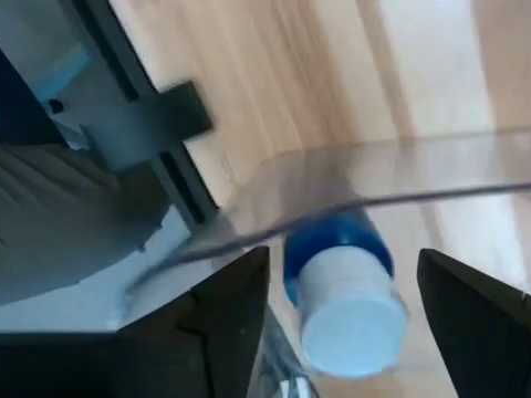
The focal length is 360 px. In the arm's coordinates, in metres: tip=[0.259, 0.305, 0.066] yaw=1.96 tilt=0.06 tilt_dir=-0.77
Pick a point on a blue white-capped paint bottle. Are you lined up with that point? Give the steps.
Blue white-capped paint bottle: at (337, 304)
Spot straight below the gripper: (345, 261)
Gap right in the image ≈ -0.003 m
Gap up in the image ≈ 0.009 m (as if seen from straight overhead; perspective puts the point's pixel below the landing spot)
Image right, in the arm's axes = (cos(yaw), sin(yaw)) = (cos(1.96), sin(1.96)) = (-0.379, 0.925)
Image up, in the arm's axes = (-sin(yaw), cos(yaw)) = (-0.925, -0.379)
Move = gap right * image right + gap up * image up = -0.003 * (-0.379, 0.925) + 0.009 * (-0.925, -0.379) = (-0.007, -0.006) m
Target = tip + move = (0.259, 0.305) + (-0.007, -0.006) = (0.252, 0.299) m
Distance to move = sqrt((-0.007)^2 + (-0.006)^2) = 0.009 m
Lined up (within 0.02 m)? 0.009 < 0.02, so yes
